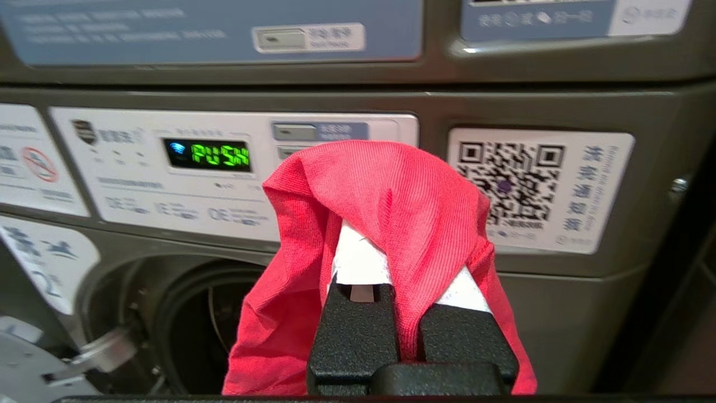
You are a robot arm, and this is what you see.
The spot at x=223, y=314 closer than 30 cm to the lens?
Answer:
nope
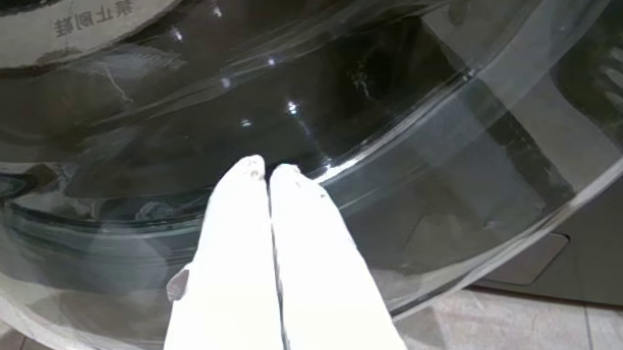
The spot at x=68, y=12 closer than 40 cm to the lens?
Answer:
yep
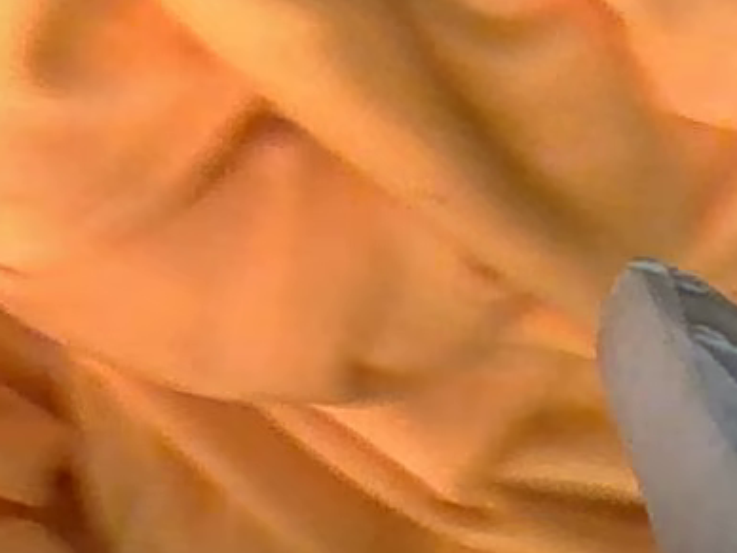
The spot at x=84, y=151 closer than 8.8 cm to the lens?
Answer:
nope
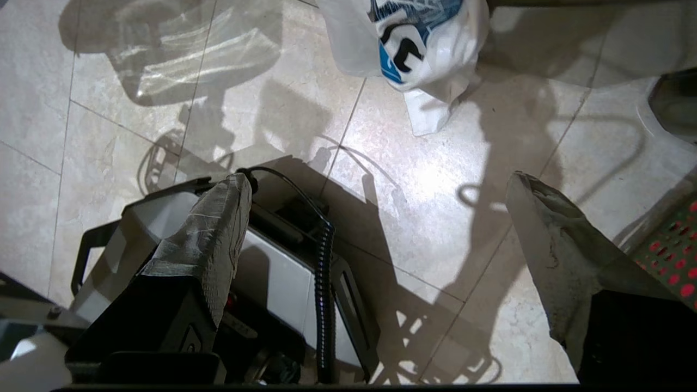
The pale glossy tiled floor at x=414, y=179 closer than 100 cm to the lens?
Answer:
yep
